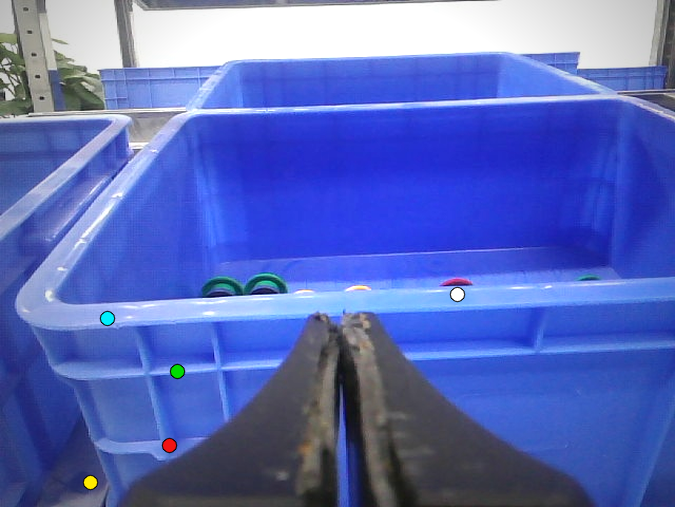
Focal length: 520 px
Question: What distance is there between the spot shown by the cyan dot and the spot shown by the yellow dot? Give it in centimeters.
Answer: around 15.8 centimetres

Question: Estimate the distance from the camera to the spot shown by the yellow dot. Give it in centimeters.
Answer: around 30.1 centimetres

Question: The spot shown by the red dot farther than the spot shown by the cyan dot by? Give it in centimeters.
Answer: around 3.3 centimetres

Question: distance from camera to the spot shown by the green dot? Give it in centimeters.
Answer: around 21.3 centimetres

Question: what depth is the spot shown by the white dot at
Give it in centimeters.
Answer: around 20.8 centimetres

